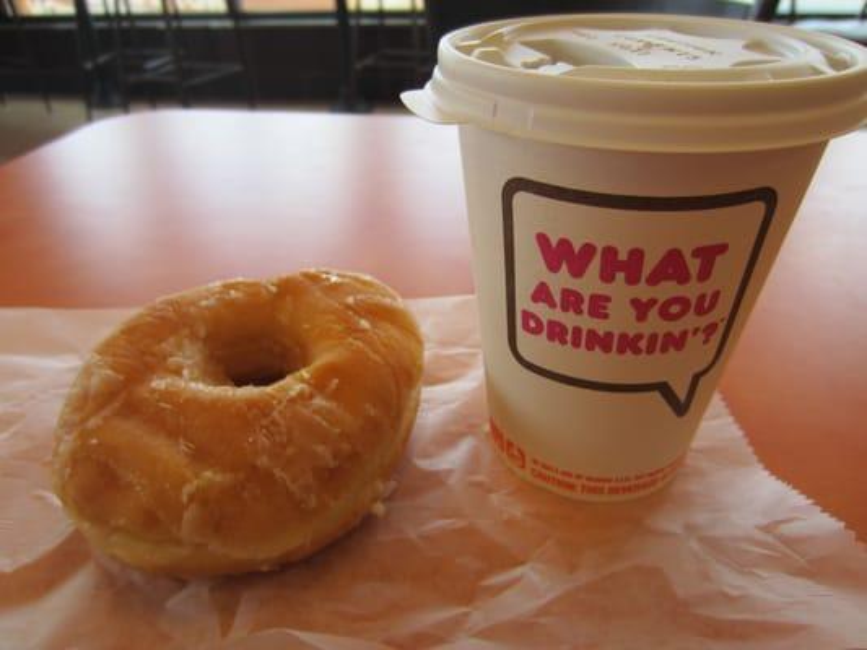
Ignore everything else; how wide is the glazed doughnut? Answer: about 9.2 centimeters
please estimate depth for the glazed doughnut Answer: about 20.3 centimeters
